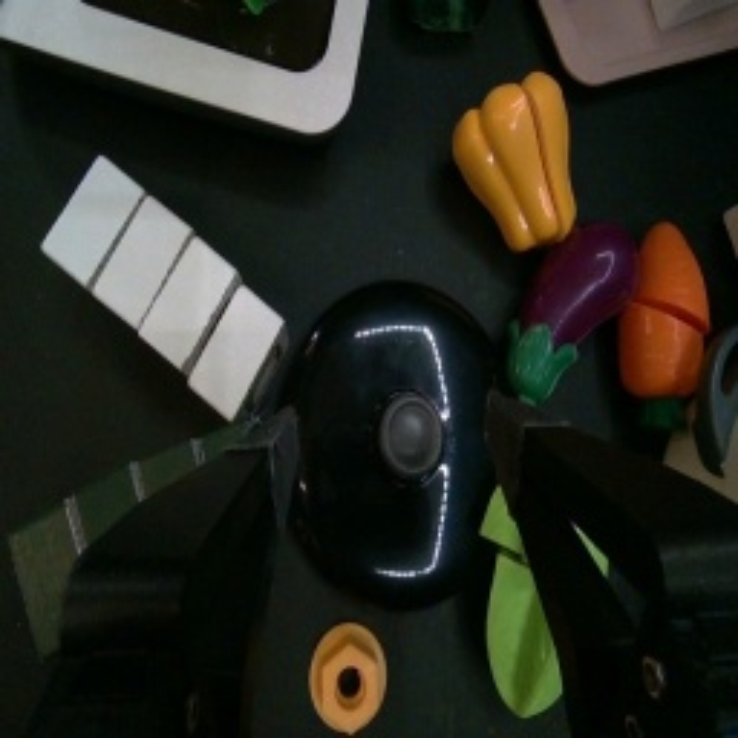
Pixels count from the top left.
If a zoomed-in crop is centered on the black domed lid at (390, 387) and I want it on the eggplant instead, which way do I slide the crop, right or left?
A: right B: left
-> A
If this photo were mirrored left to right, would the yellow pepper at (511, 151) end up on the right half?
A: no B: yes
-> A
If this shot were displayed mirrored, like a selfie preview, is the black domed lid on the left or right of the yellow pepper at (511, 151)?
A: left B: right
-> B
